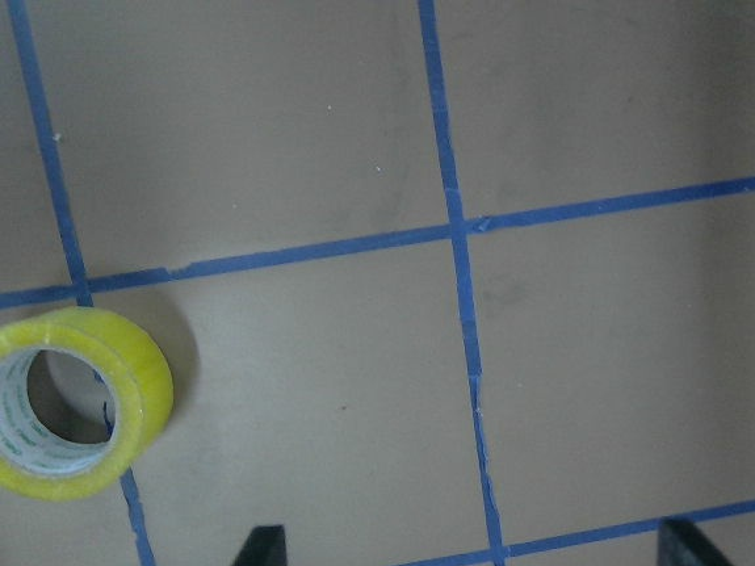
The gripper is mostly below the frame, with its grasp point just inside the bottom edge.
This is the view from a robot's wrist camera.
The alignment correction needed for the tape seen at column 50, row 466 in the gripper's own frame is 10 in left and 2 in down.
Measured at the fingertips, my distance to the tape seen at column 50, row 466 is 13 in.
